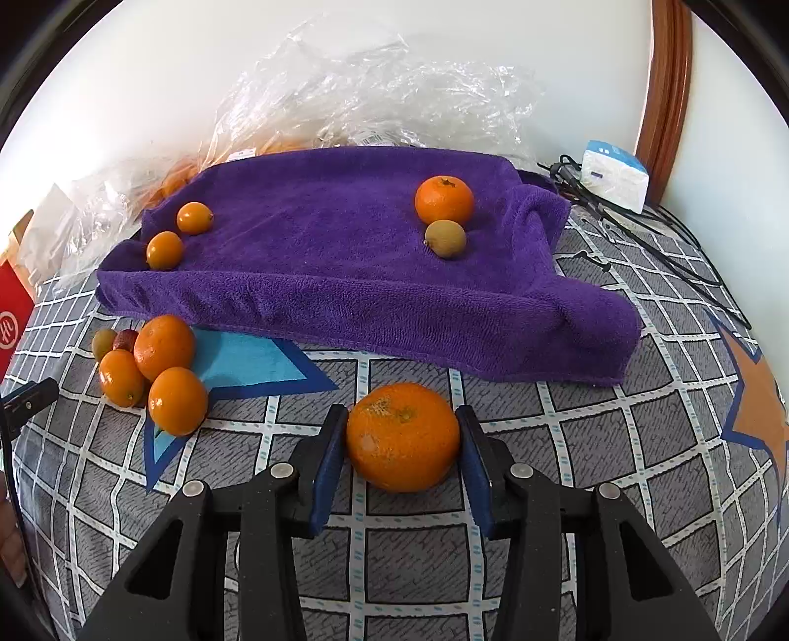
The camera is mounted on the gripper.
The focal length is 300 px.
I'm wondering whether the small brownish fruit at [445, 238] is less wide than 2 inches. yep
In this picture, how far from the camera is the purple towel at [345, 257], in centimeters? The depth is 19 centimeters.
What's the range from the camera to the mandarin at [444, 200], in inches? I'd say 7 inches.
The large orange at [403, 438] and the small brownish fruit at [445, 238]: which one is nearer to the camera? The large orange is nearer the lens.
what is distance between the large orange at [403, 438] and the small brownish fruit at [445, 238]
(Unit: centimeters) I get 12 centimeters.
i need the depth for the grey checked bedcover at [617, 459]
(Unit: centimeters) 10 centimeters or so.
